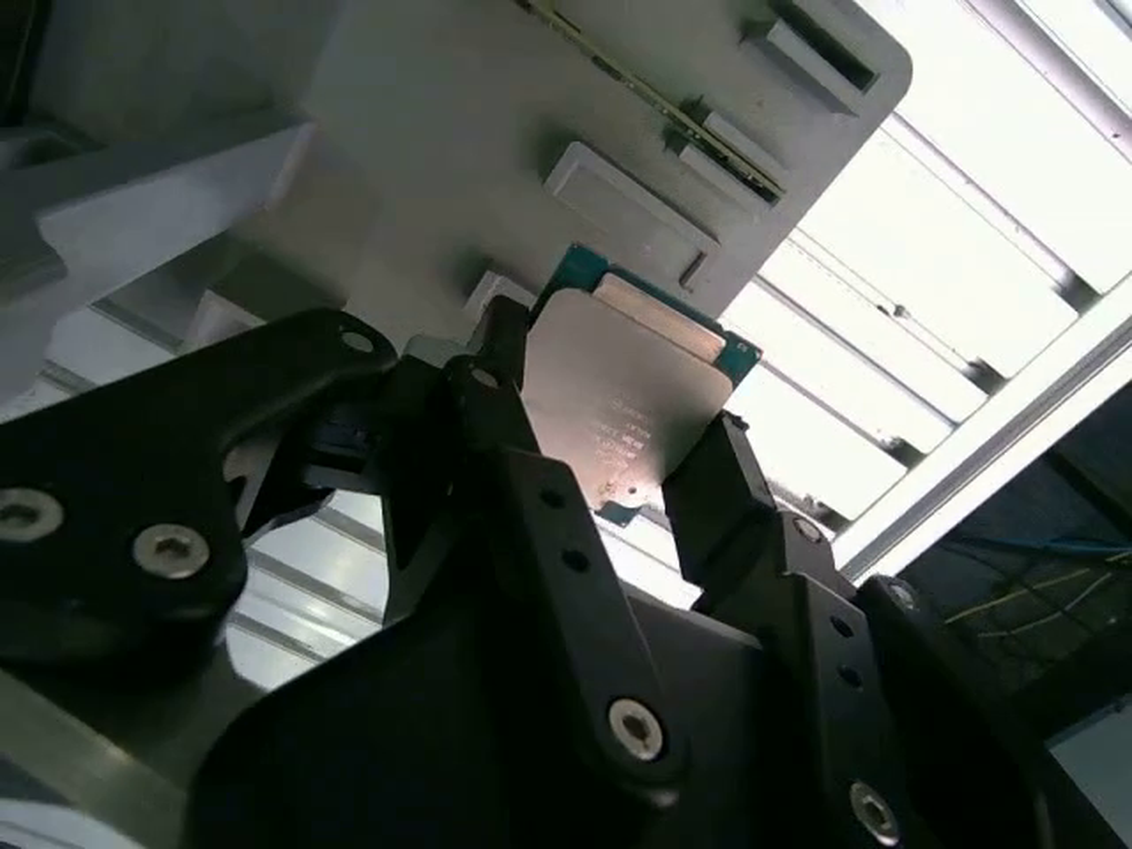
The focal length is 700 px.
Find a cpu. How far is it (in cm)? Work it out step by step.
Position in the image: (623, 395)
Endpoints: (528, 338), (695, 442)
Size in pixels = √((695 − 528)² + (442 − 338)²) = 197 px
Real size ≈ 4.1 cm
Depth = focal length × real size / size in pixels = 700 × 4.1 / 197 = 14.6 cm
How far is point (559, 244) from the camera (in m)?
0.228
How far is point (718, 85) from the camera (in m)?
0.205
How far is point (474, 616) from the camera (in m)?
0.076
